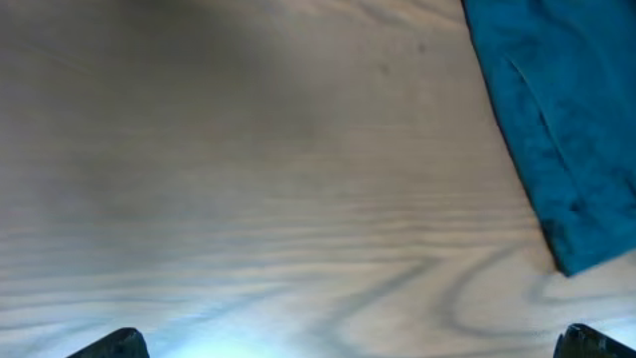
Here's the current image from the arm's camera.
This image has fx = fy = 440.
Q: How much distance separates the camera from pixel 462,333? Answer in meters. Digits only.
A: 0.323
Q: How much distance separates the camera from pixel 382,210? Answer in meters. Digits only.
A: 0.310
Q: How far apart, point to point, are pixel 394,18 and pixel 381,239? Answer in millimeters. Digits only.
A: 167
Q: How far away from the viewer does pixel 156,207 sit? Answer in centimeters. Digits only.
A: 25.9
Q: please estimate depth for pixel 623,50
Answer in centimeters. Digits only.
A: 41.7
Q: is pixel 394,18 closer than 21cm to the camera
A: no
